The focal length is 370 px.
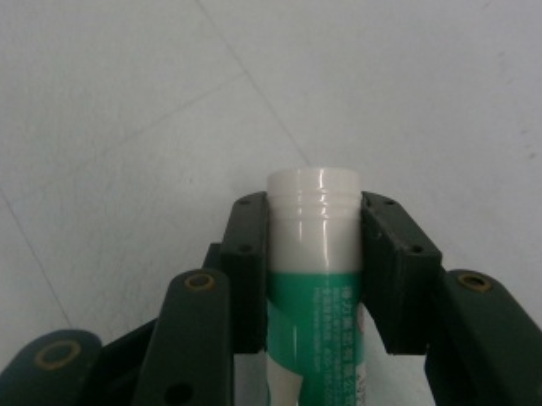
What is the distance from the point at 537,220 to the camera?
126 millimetres

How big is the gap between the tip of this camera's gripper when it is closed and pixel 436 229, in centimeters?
4.7

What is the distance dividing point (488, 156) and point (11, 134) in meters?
0.169

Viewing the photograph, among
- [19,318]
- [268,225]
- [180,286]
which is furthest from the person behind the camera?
[19,318]

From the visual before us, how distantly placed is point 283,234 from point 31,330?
9.0 cm

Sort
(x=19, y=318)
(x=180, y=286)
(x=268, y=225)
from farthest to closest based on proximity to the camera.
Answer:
(x=19, y=318) → (x=268, y=225) → (x=180, y=286)

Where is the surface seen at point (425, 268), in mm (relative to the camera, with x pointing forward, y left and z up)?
(70, -30, -13)

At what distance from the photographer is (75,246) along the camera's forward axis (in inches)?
4.81

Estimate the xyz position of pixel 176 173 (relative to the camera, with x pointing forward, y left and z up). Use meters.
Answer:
(0.127, 0.032, 0.010)

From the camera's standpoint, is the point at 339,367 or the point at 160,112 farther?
the point at 160,112

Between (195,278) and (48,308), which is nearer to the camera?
(195,278)

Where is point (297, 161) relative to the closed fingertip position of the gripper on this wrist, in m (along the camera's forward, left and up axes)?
(0.017, 0.002, 0.021)

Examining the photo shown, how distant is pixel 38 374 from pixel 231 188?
8.2 cm

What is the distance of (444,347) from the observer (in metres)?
0.066

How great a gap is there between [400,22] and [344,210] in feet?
0.310

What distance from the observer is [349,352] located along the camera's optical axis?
3.14 inches

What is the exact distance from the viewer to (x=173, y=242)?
0.404 feet

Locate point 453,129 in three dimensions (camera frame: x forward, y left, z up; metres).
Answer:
(0.132, -0.066, 0.027)

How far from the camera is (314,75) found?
135mm

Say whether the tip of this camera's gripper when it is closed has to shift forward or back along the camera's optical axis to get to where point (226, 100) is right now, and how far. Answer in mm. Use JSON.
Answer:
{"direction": "forward", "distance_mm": 21}

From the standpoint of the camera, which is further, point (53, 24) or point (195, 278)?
point (53, 24)

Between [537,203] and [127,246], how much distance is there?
0.468 feet

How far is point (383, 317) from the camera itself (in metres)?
0.077

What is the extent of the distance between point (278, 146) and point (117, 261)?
6.6 cm

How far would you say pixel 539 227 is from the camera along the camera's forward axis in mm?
126

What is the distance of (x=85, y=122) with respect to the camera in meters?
0.130

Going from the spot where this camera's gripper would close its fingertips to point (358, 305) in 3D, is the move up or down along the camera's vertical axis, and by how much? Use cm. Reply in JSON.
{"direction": "down", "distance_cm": 1.7}
